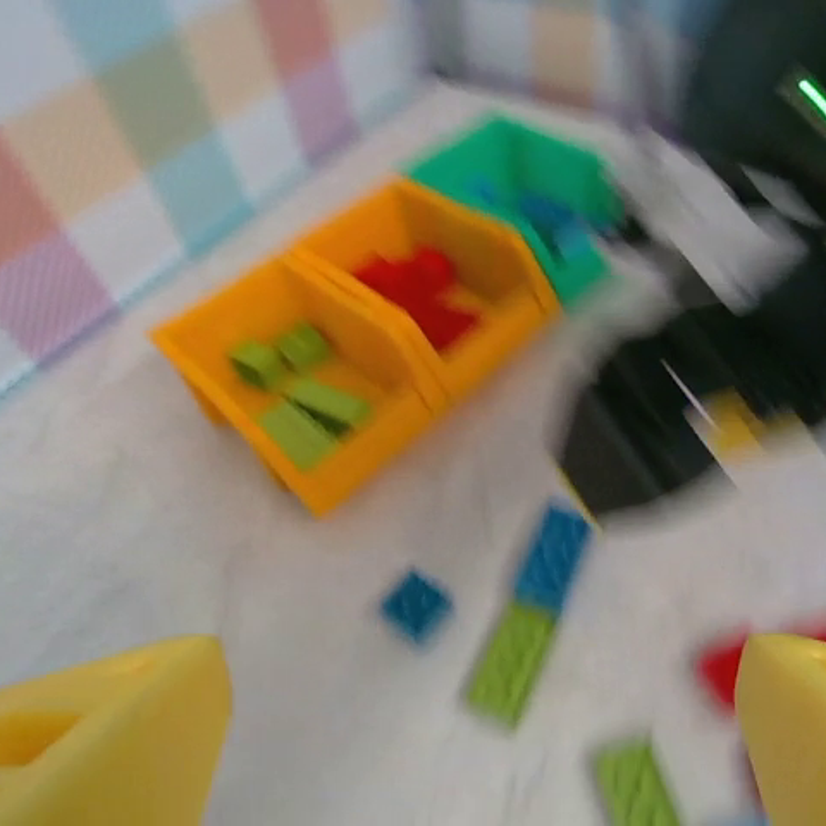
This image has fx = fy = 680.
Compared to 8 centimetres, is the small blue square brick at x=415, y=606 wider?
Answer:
No
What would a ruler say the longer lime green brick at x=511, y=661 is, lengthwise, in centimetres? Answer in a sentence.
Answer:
The maximum extent of the longer lime green brick at x=511, y=661 is roughly 6.3 centimetres.
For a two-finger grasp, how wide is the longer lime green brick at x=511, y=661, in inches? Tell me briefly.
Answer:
The longer lime green brick at x=511, y=661 measures 1.3 inches across.
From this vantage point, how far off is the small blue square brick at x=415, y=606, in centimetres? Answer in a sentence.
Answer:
The small blue square brick at x=415, y=606 is at a depth of 38.9 centimetres.
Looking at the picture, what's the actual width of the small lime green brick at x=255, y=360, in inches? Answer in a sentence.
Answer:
The breadth of the small lime green brick at x=255, y=360 is about 1.5 inches.
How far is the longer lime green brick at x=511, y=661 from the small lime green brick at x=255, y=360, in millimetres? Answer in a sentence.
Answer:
A string stretched from the longer lime green brick at x=511, y=661 to the small lime green brick at x=255, y=360 would measure 290 millimetres.
